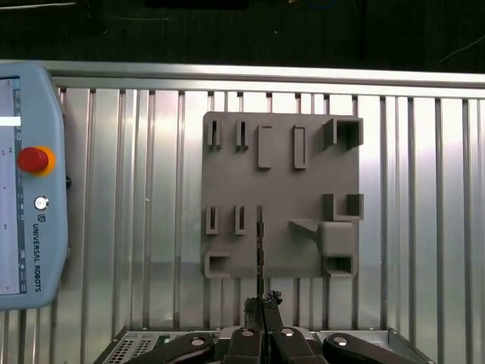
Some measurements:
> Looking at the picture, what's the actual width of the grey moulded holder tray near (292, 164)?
About 0.201 meters, judging by the image.
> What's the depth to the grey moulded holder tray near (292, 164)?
About 0.399 meters.
